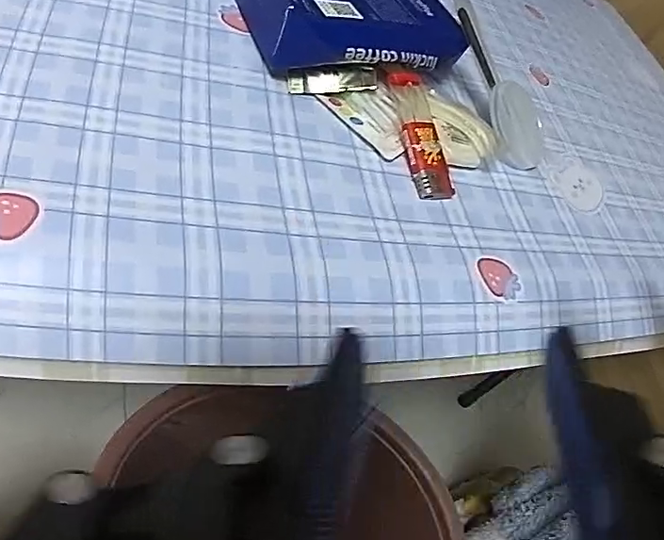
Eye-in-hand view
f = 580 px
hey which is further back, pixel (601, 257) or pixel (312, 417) pixel (601, 257)
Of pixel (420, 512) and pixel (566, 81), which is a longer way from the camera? pixel (566, 81)
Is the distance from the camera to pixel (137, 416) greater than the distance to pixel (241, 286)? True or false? true
